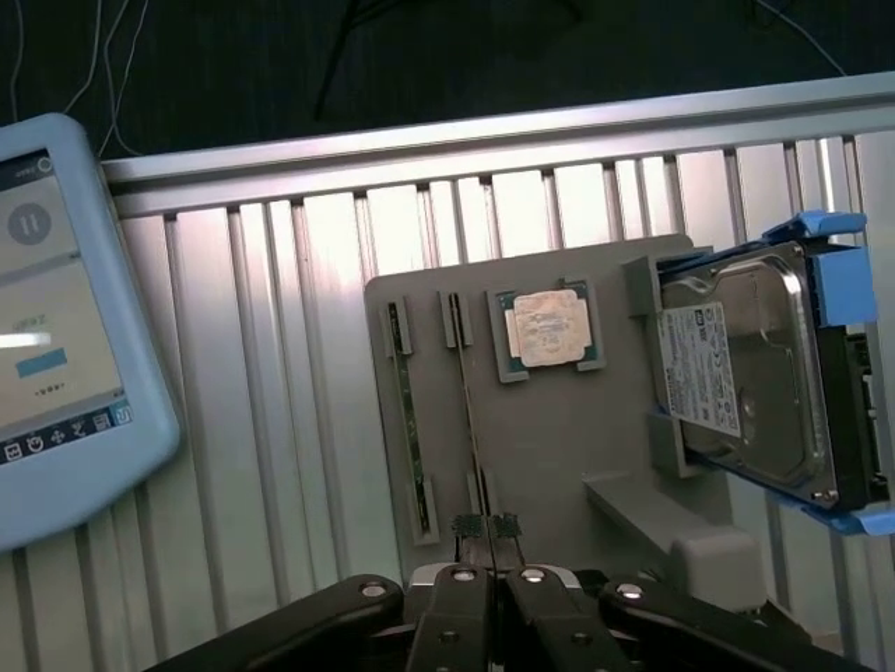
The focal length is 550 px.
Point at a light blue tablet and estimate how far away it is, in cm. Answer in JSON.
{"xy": [88, 419], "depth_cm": 30.7}
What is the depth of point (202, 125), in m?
1.180
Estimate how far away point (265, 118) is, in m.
1.181
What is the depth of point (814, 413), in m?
0.200
